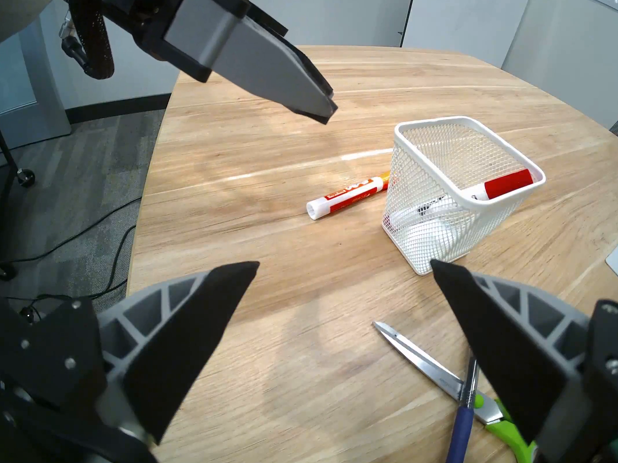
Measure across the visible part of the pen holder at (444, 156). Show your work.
True span ≈ 13.3 cm
Edge pixels: (386, 231), (494, 132)
Span in the image = √((494 - 386)² + (231 - 132)²) = 147 px
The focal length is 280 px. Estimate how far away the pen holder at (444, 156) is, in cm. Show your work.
Depth = focal length · true span / span in the image = 280 · 13.3 / 147 = 25.3 cm
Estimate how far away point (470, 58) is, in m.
0.933
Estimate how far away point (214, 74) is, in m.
0.517
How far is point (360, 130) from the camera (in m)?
0.431
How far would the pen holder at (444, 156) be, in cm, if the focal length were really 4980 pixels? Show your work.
Depth = focal length · true span / span in the image = 4980 · 13.3 / 147 = 450.6 cm
